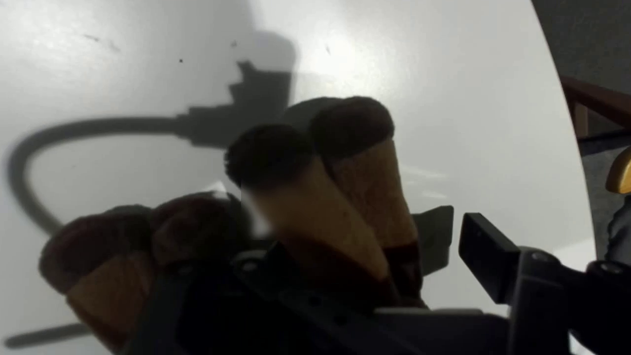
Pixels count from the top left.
- Give me the range from the camera to the point at (134, 157).
[A] 13.7 centimetres [B] 7.8 centimetres
- A
- Nearer to camera: the point at (364, 151), or the point at (489, 113)?
[A] the point at (489, 113) [B] the point at (364, 151)
- B
- Please compute the straight-line distance between the point at (134, 157) and the toy at (320, 217).
[A] 1.8 centimetres [B] 3.7 centimetres [C] 7.8 centimetres [D] 16.1 centimetres
- C
